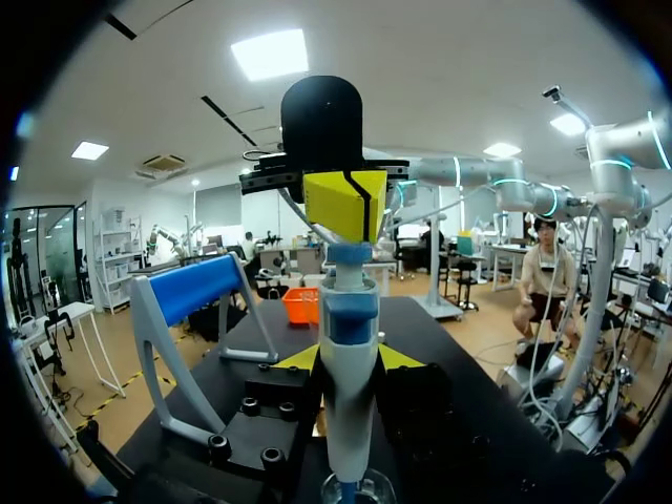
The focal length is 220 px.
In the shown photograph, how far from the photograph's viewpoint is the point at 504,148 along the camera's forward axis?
298.5 centimetres

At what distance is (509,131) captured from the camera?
232.5 centimetres

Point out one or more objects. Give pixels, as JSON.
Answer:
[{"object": "pipette", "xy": [349, 357]}]

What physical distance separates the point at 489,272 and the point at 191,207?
26.053 ft

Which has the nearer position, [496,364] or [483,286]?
[496,364]

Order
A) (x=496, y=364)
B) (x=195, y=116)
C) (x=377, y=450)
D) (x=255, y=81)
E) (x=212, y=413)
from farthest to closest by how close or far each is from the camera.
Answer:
(x=195, y=116) → (x=255, y=81) → (x=496, y=364) → (x=377, y=450) → (x=212, y=413)

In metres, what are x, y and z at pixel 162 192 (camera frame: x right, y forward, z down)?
(-4.643, 4.005, -1.762)

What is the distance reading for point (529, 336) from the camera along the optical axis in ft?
4.535

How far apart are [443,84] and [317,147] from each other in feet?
8.368

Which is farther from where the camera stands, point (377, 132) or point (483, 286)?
point (483, 286)

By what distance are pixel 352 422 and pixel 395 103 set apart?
117.43 inches

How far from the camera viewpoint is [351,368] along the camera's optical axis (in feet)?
0.272

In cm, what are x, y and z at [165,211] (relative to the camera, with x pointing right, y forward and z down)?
(-459.4, 419.1, -129.2)

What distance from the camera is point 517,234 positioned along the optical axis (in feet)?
16.120

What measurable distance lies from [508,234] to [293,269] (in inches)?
195.44

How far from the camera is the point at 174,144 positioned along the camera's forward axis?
2269 millimetres

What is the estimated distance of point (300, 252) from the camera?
4.170 metres

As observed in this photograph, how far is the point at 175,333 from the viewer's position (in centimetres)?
201.3
